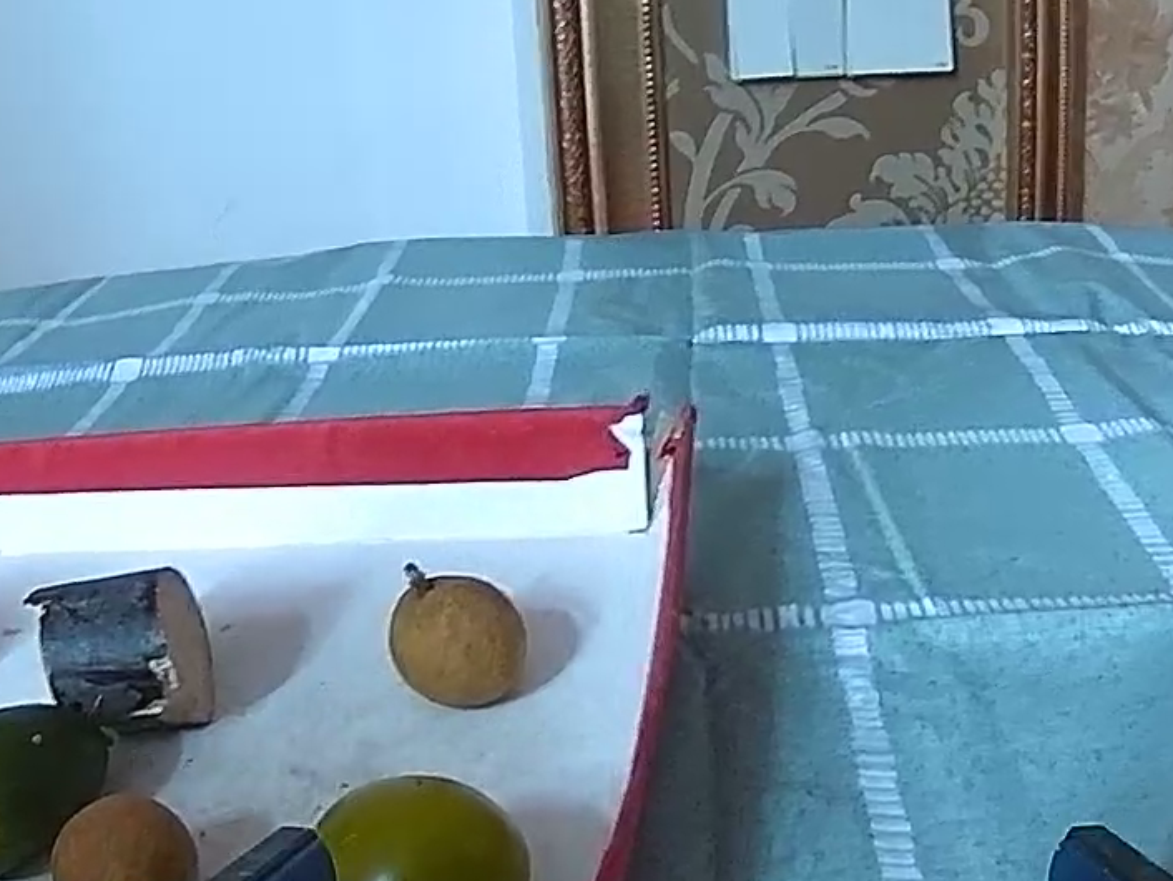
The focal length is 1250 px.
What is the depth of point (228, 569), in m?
0.316
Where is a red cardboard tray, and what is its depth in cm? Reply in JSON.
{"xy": [294, 531], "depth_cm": 32.6}
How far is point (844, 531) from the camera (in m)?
0.333
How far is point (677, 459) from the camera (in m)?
0.302
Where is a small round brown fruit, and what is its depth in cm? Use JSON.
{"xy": [461, 644], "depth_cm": 25.2}
